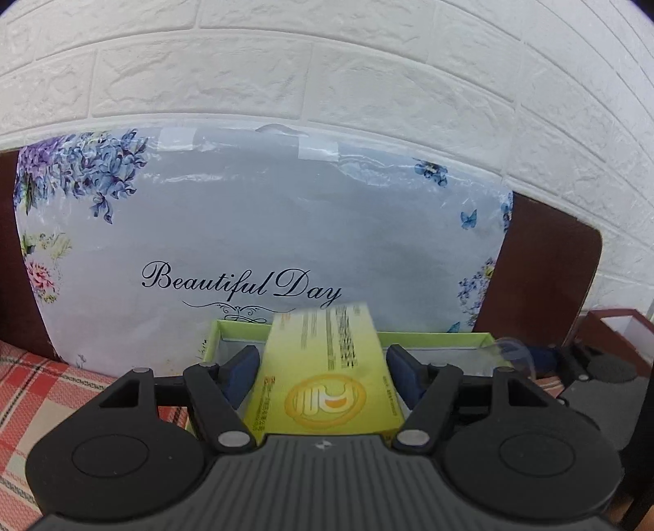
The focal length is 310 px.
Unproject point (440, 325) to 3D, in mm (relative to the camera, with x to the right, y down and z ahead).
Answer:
(118, 49, 285)

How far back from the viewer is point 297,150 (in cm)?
20.4

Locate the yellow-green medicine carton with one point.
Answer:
[327, 392]

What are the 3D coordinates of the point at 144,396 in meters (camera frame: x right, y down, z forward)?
(-0.052, 0.035, 0.072)

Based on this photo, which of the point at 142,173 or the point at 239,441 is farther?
the point at 142,173

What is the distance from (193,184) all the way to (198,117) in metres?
0.06

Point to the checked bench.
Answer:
(24, 392)

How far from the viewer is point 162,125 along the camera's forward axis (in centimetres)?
19.5

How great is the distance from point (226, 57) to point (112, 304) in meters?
0.24

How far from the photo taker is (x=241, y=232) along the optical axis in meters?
0.22

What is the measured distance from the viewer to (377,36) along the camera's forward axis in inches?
7.32

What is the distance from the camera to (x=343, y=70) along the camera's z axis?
19.8 centimetres

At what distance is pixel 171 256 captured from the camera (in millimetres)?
224

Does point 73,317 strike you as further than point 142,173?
Yes

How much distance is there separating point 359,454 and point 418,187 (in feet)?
0.69

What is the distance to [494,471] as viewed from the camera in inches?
1.70

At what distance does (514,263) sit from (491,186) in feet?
0.29

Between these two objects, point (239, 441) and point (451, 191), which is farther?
point (451, 191)

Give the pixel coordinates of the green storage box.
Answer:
(429, 338)

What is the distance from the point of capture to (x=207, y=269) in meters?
0.23

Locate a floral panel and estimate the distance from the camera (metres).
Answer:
(286, 228), 0.226 metres
